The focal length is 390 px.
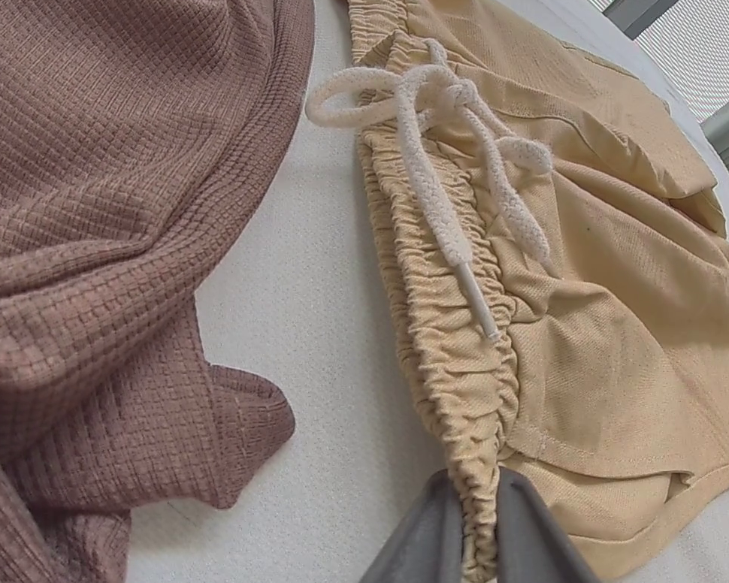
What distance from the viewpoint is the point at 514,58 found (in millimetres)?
200

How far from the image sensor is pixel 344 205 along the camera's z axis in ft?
0.435

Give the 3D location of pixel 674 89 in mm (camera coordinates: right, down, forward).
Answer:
(1084, -752, 999)

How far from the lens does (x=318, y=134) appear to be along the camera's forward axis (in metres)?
0.141

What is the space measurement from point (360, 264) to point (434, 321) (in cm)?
4.5

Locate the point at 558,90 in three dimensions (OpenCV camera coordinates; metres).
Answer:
(0.123, -0.135, 0.215)

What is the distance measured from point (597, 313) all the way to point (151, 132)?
0.450 ft

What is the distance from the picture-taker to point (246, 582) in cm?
7.4

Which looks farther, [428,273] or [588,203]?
[588,203]

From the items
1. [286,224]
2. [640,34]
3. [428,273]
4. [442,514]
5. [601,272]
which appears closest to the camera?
[442,514]

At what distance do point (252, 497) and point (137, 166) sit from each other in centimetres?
7.8

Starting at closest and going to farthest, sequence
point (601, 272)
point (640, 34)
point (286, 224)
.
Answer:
1. point (286, 224)
2. point (601, 272)
3. point (640, 34)

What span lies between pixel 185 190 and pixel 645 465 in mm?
167

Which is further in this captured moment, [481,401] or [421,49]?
[421,49]

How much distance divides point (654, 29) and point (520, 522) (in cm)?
167.0

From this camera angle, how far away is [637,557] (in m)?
0.105

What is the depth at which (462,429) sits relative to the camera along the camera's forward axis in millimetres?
76

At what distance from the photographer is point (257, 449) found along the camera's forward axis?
0.086 m

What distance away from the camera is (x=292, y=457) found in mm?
93

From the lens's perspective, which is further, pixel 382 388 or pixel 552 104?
pixel 552 104

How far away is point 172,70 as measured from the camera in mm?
99

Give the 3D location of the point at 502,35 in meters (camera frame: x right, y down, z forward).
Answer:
(0.077, -0.158, 0.199)

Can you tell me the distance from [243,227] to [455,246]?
0.055 metres
